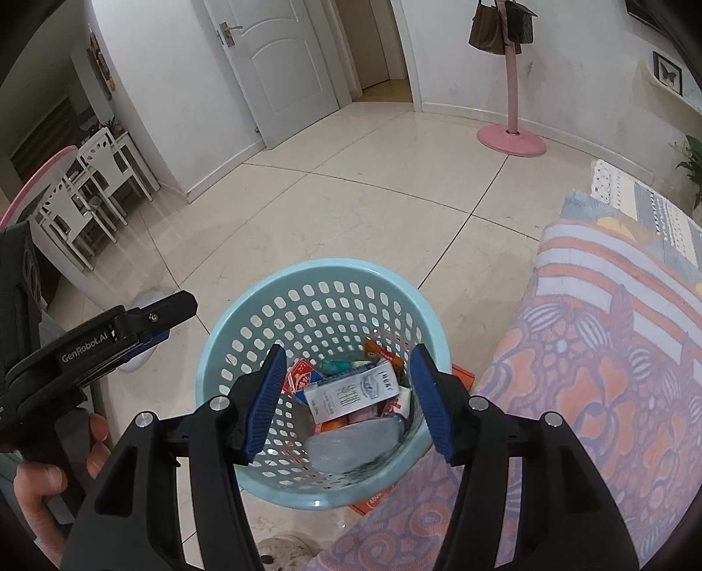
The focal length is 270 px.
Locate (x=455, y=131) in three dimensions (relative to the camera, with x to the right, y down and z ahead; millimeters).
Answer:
(552, -811, 1193)

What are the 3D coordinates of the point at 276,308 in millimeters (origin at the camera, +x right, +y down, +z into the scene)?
(-98, 31, 348)

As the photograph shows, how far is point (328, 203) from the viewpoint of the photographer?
100.7cm

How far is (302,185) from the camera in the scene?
1155 millimetres

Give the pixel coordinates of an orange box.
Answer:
[465,376]

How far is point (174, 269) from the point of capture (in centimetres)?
104.3

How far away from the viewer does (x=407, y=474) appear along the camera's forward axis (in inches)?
5.17

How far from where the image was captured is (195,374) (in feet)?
2.190

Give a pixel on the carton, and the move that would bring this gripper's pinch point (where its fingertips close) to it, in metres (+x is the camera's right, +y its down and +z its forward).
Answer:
(351, 393), offset (0.000, 0.103, 0.201)

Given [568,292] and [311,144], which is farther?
[311,144]

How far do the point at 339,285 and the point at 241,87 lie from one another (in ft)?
5.572

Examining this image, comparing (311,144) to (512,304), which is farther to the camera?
(311,144)

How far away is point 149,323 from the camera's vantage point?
11.8 centimetres

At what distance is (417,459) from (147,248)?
1.756m

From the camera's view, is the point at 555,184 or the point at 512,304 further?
the point at 555,184

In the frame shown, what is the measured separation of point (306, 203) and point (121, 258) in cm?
147.9

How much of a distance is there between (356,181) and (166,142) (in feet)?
3.988

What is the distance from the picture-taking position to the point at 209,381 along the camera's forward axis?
26.6cm

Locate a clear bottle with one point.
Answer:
(351, 444)

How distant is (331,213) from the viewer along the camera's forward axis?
96.2 cm
